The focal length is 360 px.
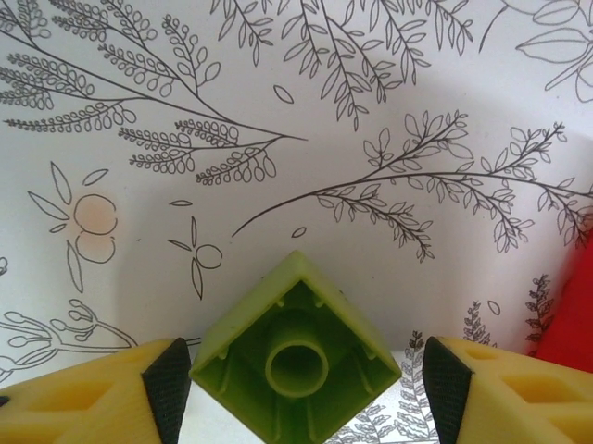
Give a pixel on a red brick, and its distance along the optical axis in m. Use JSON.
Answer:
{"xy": [573, 314], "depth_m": 0.091}

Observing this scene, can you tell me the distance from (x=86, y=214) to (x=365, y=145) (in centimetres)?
7.1

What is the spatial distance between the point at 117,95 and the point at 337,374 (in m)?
0.09

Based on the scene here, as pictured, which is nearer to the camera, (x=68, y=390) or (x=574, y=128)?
(x=68, y=390)

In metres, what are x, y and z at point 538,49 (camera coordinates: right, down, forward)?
(0.059, -0.043, 0.088)

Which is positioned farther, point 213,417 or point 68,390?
point 213,417

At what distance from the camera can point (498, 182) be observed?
0.305ft

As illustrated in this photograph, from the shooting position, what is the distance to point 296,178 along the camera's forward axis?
90 mm

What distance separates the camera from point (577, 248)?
0.319 ft

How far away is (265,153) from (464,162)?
0.05m

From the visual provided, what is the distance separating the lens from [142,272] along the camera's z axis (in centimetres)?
9.2

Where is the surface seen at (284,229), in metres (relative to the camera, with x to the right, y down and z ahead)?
(-0.004, 0.002, 0.092)

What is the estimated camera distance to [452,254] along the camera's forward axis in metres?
0.10

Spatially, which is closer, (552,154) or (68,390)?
(68,390)

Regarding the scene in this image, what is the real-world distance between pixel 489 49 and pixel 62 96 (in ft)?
0.34

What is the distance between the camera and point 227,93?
0.281ft

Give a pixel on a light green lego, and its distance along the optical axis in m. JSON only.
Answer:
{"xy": [296, 324], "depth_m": 0.082}

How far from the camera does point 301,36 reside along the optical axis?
0.277 feet

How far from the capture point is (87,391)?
0.235 feet
